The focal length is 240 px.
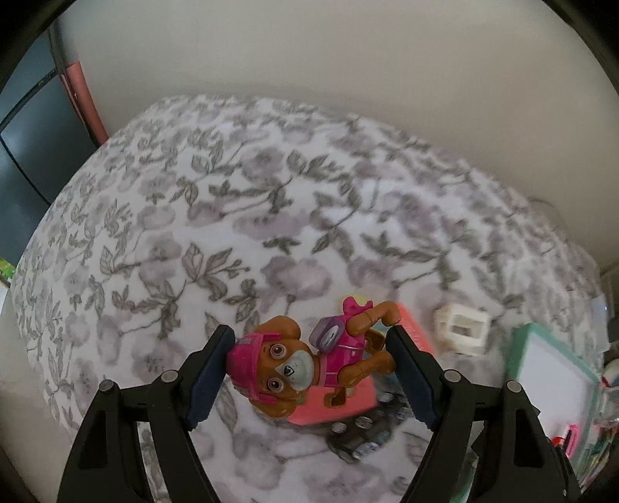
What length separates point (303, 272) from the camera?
9.07 inches

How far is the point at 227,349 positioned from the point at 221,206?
0.214 metres

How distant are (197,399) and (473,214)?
354mm

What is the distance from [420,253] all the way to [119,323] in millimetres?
347

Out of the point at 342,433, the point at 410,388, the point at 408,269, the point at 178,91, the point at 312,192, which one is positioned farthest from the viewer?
the point at 178,91

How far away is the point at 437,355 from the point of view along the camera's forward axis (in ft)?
0.632

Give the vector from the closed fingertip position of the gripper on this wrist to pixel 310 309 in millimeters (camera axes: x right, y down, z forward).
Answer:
(2, 5, 84)

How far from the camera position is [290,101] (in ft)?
1.287

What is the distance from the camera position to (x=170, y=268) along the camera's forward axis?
229 millimetres

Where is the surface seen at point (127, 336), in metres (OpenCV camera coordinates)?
(-0.197, 0.076, 0.195)

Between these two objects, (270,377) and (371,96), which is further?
(371,96)

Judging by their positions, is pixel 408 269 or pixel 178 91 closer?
pixel 408 269

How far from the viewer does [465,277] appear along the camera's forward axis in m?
0.227

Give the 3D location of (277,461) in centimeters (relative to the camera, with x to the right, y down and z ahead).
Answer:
(-2.7, 16.7, 15.2)

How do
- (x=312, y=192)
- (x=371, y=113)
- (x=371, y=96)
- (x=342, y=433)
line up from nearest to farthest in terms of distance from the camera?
(x=342, y=433) → (x=312, y=192) → (x=371, y=96) → (x=371, y=113)

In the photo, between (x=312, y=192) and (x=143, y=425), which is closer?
(x=143, y=425)

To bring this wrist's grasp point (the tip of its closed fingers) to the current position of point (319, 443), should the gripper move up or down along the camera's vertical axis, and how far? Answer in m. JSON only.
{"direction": "down", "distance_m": 0.116}

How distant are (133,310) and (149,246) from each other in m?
0.079

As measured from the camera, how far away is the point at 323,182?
28.3 centimetres

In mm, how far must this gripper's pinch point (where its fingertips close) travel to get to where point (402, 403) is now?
107

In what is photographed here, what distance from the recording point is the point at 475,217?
0.866 ft

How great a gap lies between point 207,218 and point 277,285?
12.3cm

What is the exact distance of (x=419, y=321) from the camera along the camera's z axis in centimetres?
20.8

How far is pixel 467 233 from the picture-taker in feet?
0.822

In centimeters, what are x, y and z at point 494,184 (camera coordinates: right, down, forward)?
(32.2, -14.1, 30.0)

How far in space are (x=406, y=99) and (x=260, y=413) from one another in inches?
19.21

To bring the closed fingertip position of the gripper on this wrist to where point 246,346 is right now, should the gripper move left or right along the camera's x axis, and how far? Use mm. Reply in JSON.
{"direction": "left", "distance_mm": 25}
